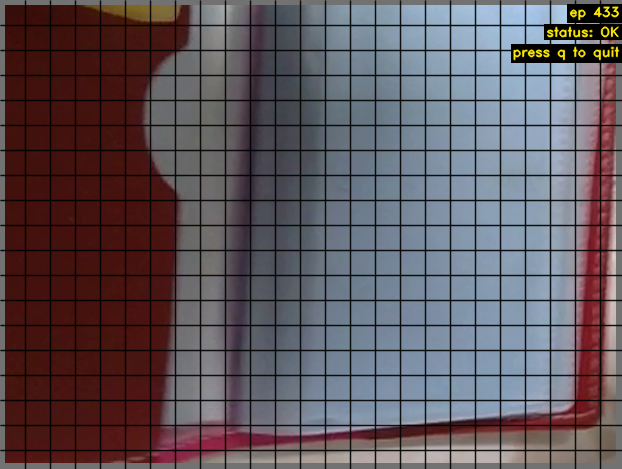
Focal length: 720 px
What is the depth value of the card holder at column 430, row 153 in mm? I'd say 127 millimeters.
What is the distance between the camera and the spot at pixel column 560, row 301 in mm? The spot at pixel column 560, row 301 sits about 142 millimeters away.
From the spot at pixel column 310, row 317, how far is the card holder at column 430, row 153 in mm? Roughly 36 millimeters.
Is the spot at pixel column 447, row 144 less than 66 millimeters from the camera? no
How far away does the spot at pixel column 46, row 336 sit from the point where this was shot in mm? I'd estimate 110 millimeters.
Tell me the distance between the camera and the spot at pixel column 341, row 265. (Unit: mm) Depth: 121 millimeters.
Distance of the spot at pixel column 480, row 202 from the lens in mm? The depth is 132 millimeters.
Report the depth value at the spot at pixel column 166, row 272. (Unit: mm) Roughly 120 millimeters.
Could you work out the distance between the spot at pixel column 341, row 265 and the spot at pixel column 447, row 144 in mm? Around 30 millimeters, point to point.
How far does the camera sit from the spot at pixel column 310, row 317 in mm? Roughly 120 millimeters from the viewpoint.
